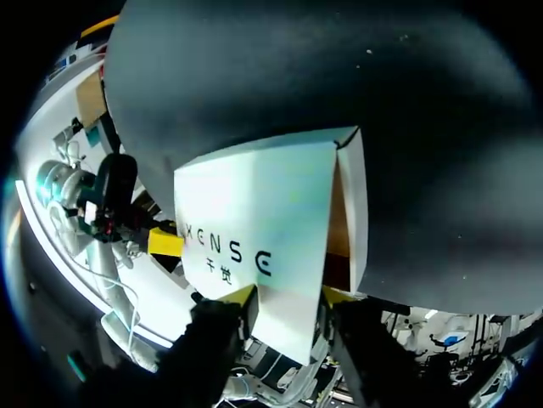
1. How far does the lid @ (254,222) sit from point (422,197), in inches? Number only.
4.6
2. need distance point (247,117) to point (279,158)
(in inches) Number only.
2.9
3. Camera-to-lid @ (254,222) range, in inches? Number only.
4.2
